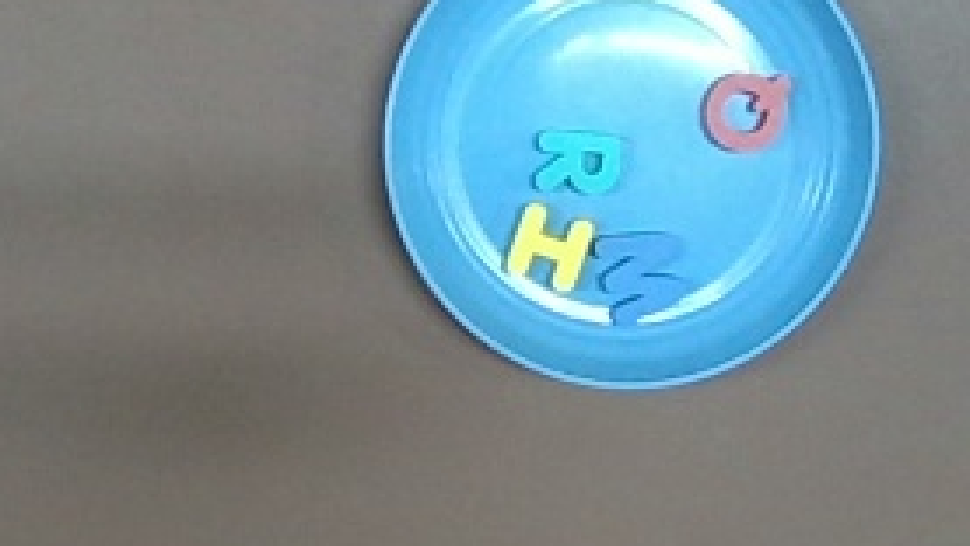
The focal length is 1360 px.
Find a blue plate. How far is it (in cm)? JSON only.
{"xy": [635, 110], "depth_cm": 55.9}
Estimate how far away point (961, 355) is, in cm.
56.5
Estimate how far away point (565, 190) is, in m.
0.562
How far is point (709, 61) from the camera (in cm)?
55.6
